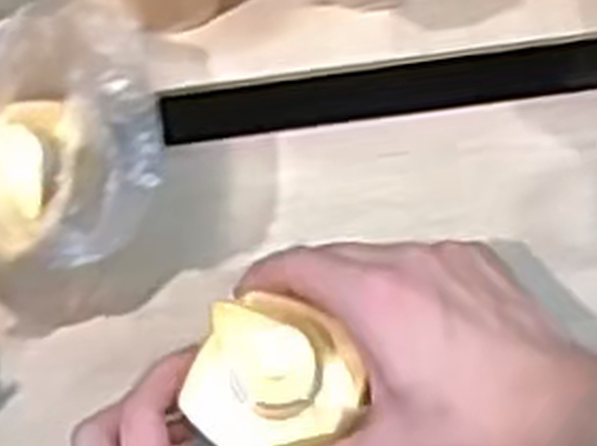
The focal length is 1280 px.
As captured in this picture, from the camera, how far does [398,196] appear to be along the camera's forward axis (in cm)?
77.2

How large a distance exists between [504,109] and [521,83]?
4.13 inches

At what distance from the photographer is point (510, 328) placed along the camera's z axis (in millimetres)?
514

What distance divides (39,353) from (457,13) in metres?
0.328

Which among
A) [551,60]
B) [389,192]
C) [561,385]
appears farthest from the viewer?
[389,192]

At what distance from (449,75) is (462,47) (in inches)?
0.76

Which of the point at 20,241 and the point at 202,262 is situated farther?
the point at 202,262

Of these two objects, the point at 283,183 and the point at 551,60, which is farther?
the point at 283,183

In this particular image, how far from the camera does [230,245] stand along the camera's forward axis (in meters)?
0.795

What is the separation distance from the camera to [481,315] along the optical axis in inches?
20.22

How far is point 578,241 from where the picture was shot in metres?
0.780

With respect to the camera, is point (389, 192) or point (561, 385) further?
point (389, 192)

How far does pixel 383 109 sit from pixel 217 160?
144mm

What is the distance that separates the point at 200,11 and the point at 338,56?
7.7 centimetres

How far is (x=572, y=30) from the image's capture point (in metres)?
0.661

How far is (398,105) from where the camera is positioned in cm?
67.3

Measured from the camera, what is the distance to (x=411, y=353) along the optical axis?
512mm

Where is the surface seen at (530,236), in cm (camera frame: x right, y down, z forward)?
(14.0, 0.8, 77.9)

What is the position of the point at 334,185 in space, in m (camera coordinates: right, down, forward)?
(0.022, -0.023, 0.774)

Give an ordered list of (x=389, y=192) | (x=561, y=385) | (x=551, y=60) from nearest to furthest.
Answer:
(x=561, y=385)
(x=551, y=60)
(x=389, y=192)

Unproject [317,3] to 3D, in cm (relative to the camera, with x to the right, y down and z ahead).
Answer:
(1.0, -11.5, 66.5)

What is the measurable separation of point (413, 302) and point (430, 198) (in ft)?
0.885

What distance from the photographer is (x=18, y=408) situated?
782mm
